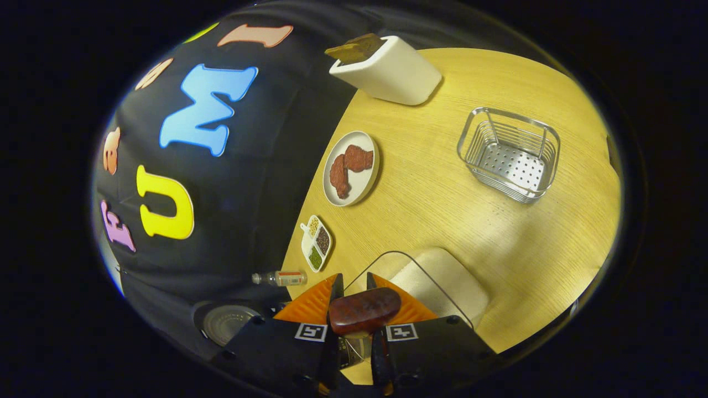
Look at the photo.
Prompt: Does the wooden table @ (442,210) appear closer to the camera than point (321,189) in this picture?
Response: yes

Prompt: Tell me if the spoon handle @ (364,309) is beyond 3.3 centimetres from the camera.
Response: yes

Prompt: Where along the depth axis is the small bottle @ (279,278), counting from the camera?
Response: 52.1 centimetres

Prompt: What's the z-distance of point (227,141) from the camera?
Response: 47.5 centimetres

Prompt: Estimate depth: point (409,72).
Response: 21.7 centimetres

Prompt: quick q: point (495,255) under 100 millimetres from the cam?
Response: no

